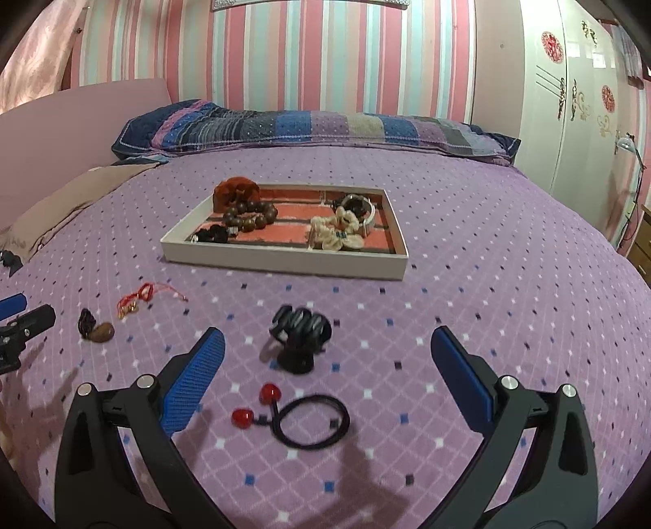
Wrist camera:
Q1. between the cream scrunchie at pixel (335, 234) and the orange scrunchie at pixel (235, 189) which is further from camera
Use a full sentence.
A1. As for the cream scrunchie at pixel (335, 234) and the orange scrunchie at pixel (235, 189), the farther away is the orange scrunchie.

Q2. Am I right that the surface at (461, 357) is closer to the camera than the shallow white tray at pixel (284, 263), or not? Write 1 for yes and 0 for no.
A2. 1

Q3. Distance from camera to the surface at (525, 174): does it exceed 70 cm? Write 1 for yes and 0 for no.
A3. 1

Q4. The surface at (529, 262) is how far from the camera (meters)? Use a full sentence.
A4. The surface at (529, 262) appears at a camera distance of 0.340 m.

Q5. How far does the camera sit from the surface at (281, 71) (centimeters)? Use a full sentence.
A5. The camera is separated from the surface at (281, 71) by 135.4 cm.

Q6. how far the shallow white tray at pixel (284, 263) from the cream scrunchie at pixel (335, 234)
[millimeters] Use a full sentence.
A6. Going straight from the shallow white tray at pixel (284, 263) to the cream scrunchie at pixel (335, 234) covers 89 mm.

